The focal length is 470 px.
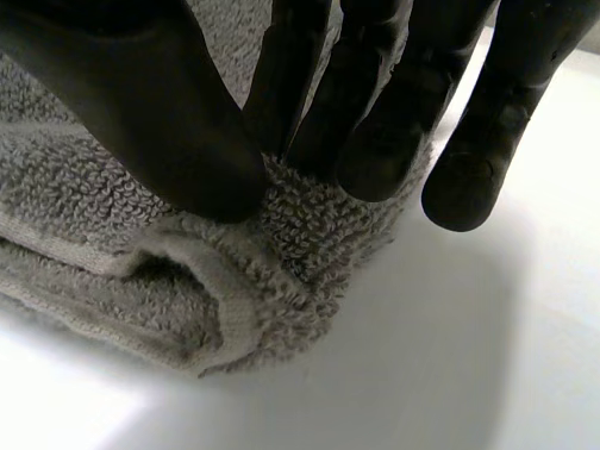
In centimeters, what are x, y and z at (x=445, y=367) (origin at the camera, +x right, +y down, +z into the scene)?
(5.7, 5.5, 18.0)

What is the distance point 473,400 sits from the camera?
0.557 feet

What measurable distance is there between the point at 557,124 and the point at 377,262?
237mm

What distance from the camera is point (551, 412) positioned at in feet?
0.55

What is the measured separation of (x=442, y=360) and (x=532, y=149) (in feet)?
0.67

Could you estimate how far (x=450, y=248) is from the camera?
231 mm

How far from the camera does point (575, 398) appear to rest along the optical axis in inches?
6.84

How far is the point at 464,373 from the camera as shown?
17.8 centimetres

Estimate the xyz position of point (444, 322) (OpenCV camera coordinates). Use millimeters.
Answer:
(61, 41, 196)

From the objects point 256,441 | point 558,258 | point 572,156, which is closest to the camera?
point 256,441

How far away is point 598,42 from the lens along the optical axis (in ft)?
1.78

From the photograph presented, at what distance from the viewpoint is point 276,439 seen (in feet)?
0.51

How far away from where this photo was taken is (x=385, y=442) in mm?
156

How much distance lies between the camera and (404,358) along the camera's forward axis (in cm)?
18.1

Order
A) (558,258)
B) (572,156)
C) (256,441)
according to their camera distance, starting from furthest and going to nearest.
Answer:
(572,156) → (558,258) → (256,441)

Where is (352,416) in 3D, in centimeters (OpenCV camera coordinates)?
(1.9, 6.7, 16.3)

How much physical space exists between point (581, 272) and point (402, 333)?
4.18 inches

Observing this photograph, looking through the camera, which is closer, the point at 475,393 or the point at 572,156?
the point at 475,393

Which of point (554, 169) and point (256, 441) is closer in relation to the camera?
point (256, 441)

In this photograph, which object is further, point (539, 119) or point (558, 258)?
point (539, 119)

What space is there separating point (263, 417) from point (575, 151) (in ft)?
0.95

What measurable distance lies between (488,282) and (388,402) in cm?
8.3

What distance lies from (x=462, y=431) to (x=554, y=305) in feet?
0.27
